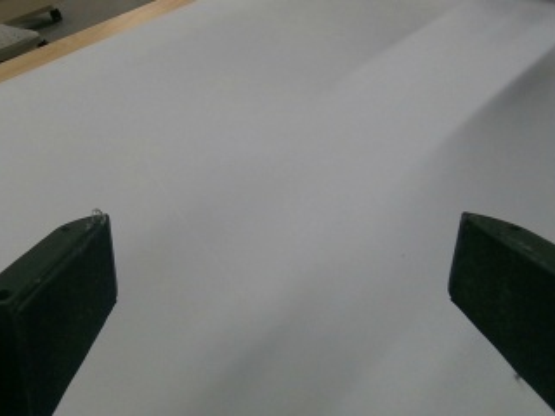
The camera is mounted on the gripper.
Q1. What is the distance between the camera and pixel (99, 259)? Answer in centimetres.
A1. 8.4 cm

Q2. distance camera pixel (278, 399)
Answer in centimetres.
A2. 14.8 cm

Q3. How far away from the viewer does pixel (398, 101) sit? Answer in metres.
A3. 0.267 m

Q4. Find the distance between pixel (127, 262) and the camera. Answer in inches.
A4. 7.4 in

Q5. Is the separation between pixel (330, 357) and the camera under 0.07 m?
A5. nope

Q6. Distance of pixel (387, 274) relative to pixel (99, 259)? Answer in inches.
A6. 5.4 in

